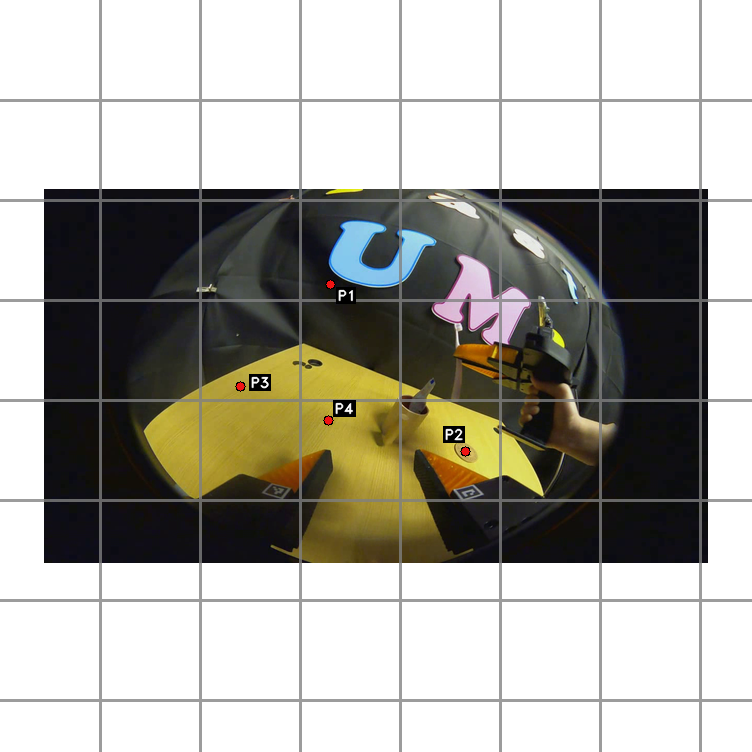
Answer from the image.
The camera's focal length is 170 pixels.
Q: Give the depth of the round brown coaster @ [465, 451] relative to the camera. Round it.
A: 36 cm.
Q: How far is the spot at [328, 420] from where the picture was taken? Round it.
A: 32 cm.
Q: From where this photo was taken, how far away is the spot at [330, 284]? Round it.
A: 47 cm.
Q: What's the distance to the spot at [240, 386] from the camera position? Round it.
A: 28 cm.
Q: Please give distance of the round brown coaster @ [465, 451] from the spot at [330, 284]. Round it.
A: 72 cm.
